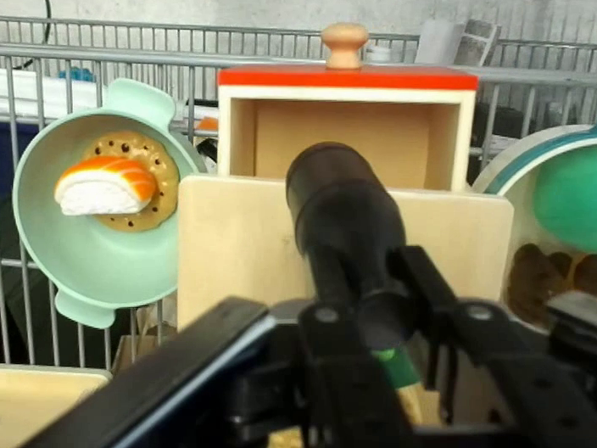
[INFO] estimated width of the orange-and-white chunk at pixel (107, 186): 3.4 cm
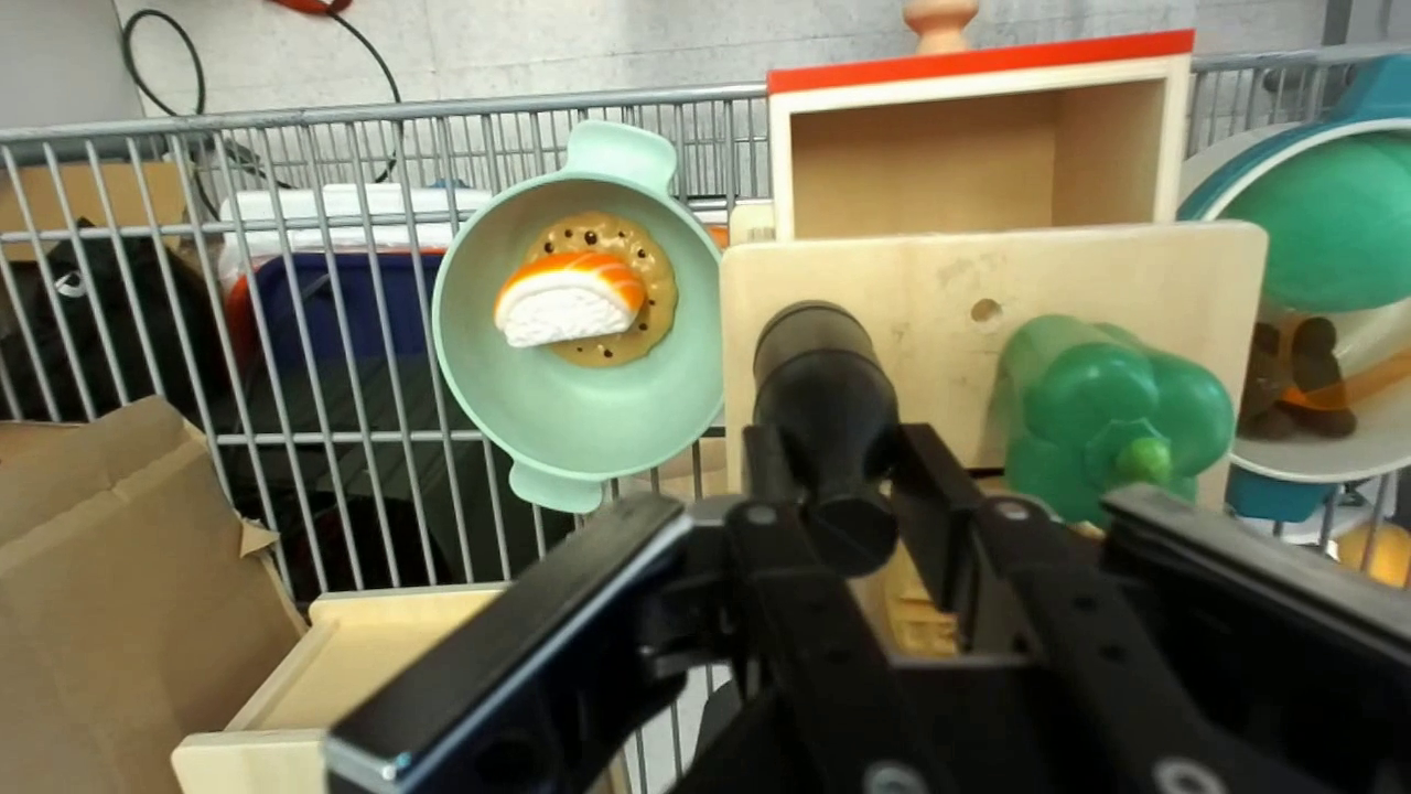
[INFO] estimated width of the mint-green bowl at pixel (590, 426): 11.8 cm
